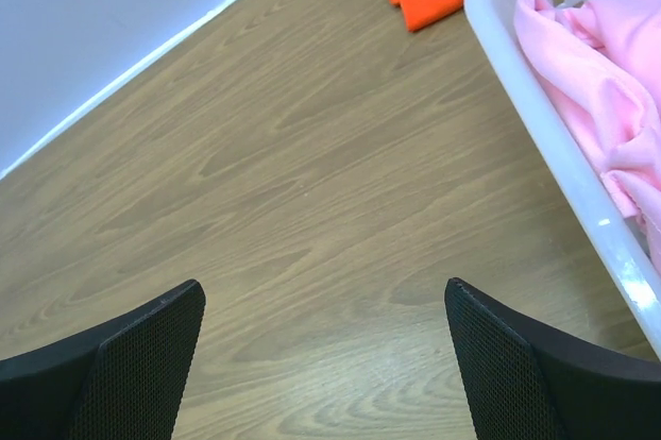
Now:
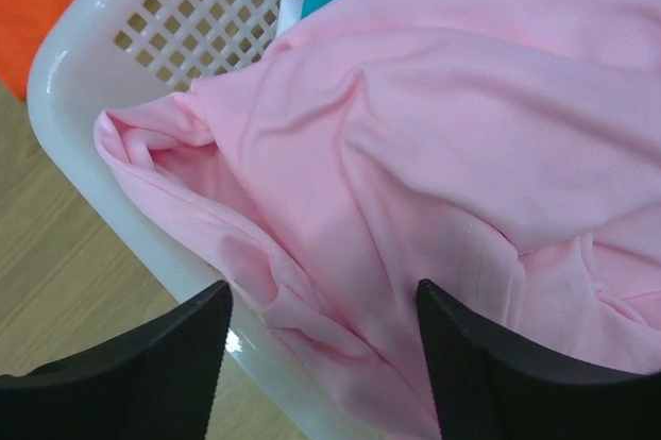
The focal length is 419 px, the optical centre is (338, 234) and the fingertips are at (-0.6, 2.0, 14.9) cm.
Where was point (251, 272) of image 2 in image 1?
[615, 115]
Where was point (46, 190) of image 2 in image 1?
[394, 96]
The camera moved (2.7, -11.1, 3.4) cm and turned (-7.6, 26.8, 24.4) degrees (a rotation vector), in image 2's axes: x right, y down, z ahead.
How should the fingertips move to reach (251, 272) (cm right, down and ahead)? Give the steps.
In image 1: (615, 115)
Lens distortion: small
With the camera's turn undone = (615, 115) rotated by (7.6, -26.8, -24.4) degrees = (325, 17)
Parallax in y = 17 - 272 = -255 px
Pixels from centre = 17 - 234 = -217 px
Depth = (focal length * move down - pixels from centre * move ahead) / parallax = (419 * (-11.1) - (-217) * 3.4) / (-255) = (-4650.9 - (-737.8)) / (-255) = -3913.1 / (-255) = 15.3 cm
Right of the camera = (x - centre x) * depth / focal length = (251 - 338) * 15.3 / 419 = -3.2 cm
Down from the camera = (y - centre y) * depth / focal length = (272 - 234) * 15.3 / 419 = 1.4 cm
Offset = (right, down, depth) - fingertips = (-3.2, 1.4, 15.3) - (-0.6, 2.0, 14.9) = (-2.6, -0.6, 0.4) cm
If I closed now, would that point be between the fingertips? maybe
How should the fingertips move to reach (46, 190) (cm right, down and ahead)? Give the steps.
In image 1: (394, 96)
Lens distortion: small
With the camera's turn undone = (394, 96) rotated by (7.6, -26.8, -24.4) degrees = (108, 50)
Parallax in y = 50 - 190 = -140 px
Pixels from centre = 50 - 234 = -184 px
Depth = (focal length * move down - pixels from centre * move ahead) / parallax = (419 * (-11.1) - (-184) * 3.4) / (-140) = (-4650.9 - (-625.6)) / (-140) = -4025.3 / (-140) = 28.8 cm
Right of the camera: about -20.5 cm
Down from the camera: about -3.1 cm
Offset = (right, down, depth) - fingertips = (-20.5, -3.1, 28.8) - (-0.6, 2.0, 14.9) = (-19.9, -5.1, 13.9) cm
If I closed now, would that point be between the fingertips? no
